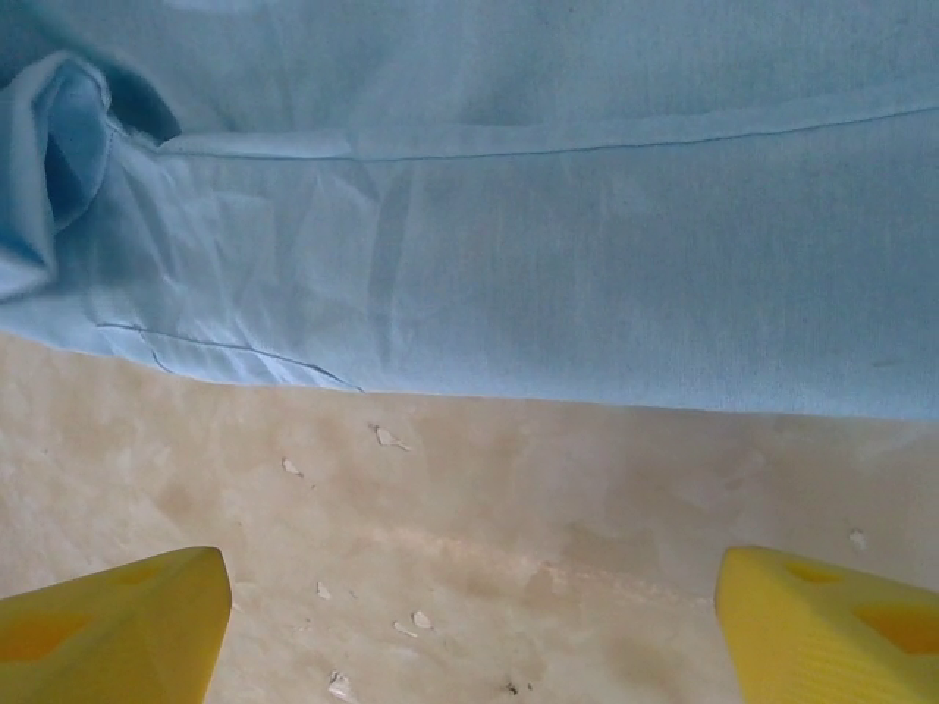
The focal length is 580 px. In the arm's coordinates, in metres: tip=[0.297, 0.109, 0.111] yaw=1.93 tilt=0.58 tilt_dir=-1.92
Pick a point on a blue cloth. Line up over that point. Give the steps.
Blue cloth: at (634, 201)
Where the gripper would land: (612, 446)
Offset right in the image ~ 0.010 m
Offset up in the image ~ 0.071 m
Image right, in the arm's axes = (cos(yaw), sin(yaw)) = (cos(1.93), sin(1.93)) = (-0.352, 0.936)
Image up, in the arm's axes = (-sin(yaw), cos(yaw)) = (-0.936, -0.352)
Move = offset right * image right + offset up * image up = 0.010 * (-0.352, 0.936) + 0.071 * (-0.936, -0.352) = (-0.070, -0.016) m
New position = tip + move = (0.297, 0.109) + (-0.070, -0.016) = (0.227, 0.093) m
Length of the move = sqrt((-0.070)**2 + (-0.016)**2) = 0.072 m
Lined up before the move (within 0.02 m)? 0.072 >= 0.02, so no
